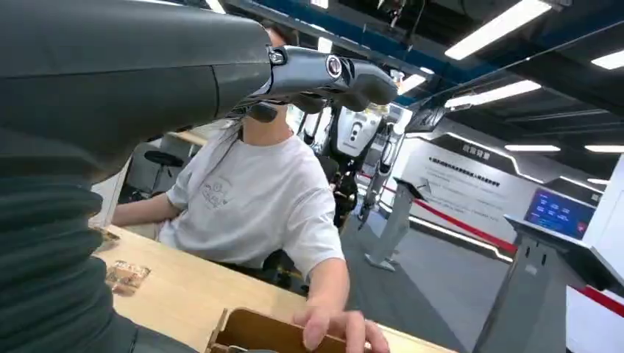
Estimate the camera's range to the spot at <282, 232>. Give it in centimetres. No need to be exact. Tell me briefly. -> It's roughly 70 cm from the lens.
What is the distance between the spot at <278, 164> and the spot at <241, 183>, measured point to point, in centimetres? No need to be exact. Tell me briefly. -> About 9 cm, straight-line.
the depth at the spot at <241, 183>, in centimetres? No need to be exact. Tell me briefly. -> The depth is 72 cm.
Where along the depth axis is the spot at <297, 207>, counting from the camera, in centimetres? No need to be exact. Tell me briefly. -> The depth is 68 cm.
